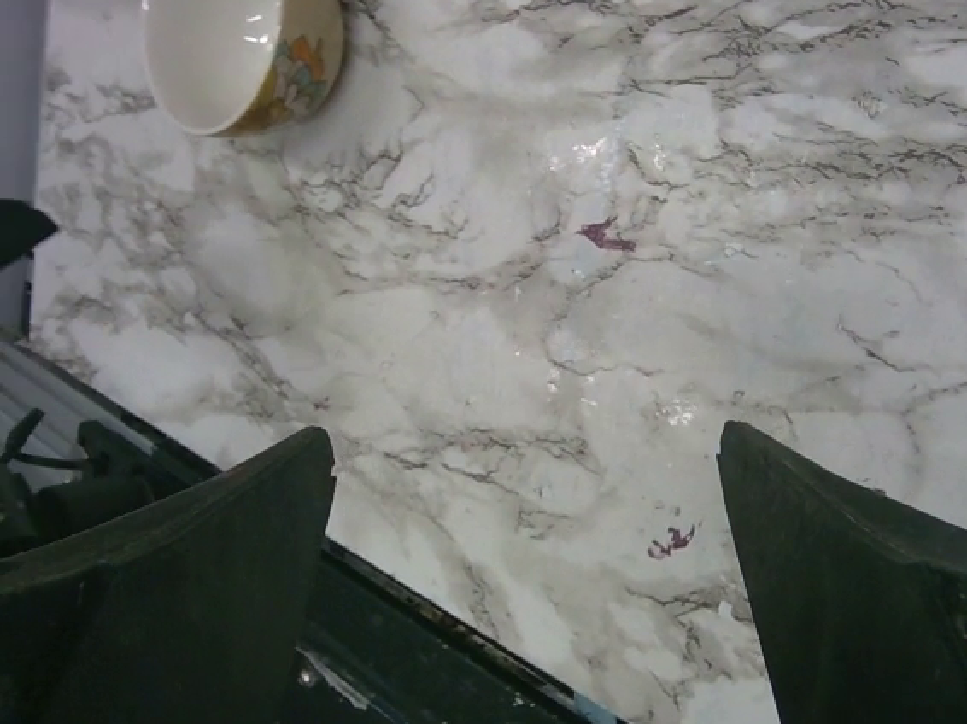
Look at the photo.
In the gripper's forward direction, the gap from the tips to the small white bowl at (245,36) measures 30.4 cm.
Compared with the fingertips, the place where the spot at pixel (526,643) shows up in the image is lower.
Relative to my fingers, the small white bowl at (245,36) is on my left.
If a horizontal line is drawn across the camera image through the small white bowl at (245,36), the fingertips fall below it.
